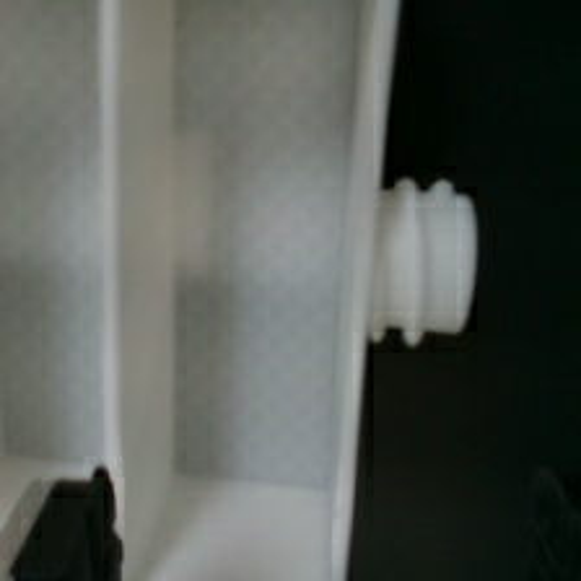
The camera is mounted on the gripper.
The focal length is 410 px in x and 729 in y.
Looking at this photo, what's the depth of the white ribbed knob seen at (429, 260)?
Roughly 4.0 in from the viewpoint.

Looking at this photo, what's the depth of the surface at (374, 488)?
Roughly 6.0 in from the viewpoint.

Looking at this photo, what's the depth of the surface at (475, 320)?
Roughly 5.5 in from the viewpoint.

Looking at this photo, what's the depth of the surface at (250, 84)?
Roughly 5.2 in from the viewpoint.

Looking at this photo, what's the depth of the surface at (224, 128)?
Roughly 5.3 in from the viewpoint.

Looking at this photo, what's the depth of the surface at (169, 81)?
Roughly 5.1 in from the viewpoint.

